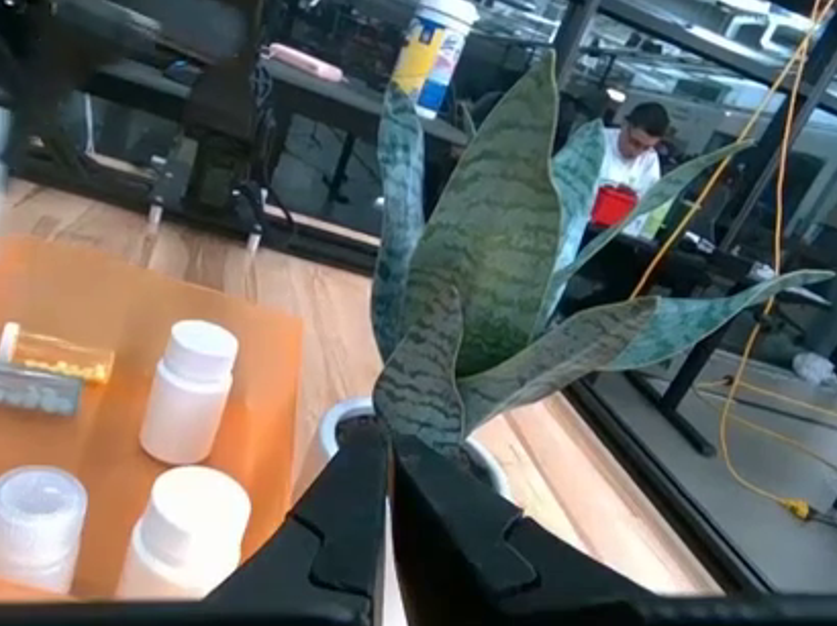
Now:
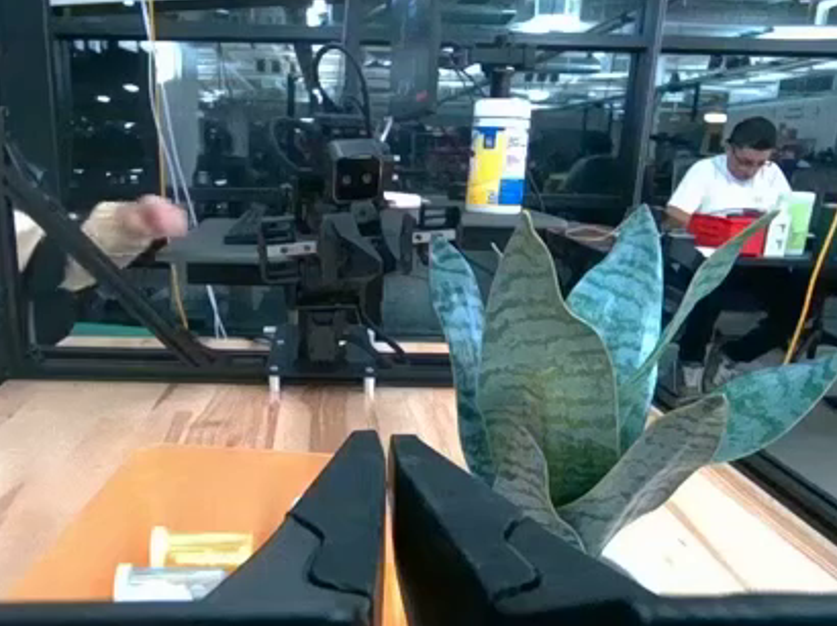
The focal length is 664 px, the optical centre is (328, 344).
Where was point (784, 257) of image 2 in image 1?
[637, 238]
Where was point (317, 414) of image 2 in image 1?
[195, 257]
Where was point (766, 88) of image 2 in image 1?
[665, 82]
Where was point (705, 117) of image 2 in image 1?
[608, 91]
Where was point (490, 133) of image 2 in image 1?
[430, 27]
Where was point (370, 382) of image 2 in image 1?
[255, 239]
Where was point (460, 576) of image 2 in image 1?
on the gripper
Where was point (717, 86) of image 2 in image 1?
[627, 65]
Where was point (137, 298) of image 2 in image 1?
[18, 74]
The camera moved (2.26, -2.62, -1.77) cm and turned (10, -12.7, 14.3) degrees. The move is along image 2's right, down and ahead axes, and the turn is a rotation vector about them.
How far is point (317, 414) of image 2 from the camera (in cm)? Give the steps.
In image 1: (195, 257)
Lens distortion: small
With the camera's turn undone = (195, 257) rotated by (-10, 12.7, -14.3) degrees = (340, 390)
Disparity in y = 390 - 414 = -24 px
Pixels from centre = 390 - 344 = 46 px
Depth = (focal length * move down - pixels from centre * move ahead) / disparity = (664 * (-2.62) - 46 * (-1.77)) / (-24) = (-1739.68 - (-81.42)) / (-24) = -1658.26 / (-24) = 69.1 cm
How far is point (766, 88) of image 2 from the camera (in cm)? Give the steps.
In image 1: (665, 82)
Lens distortion: small
With the camera's turn undone = (665, 82) rotated by (-10, 12.7, -14.3) degrees = (772, 85)
Disparity in x = 772 - 766 = 6 px, too small to triangulate
Estimated depth: about 311.9 cm
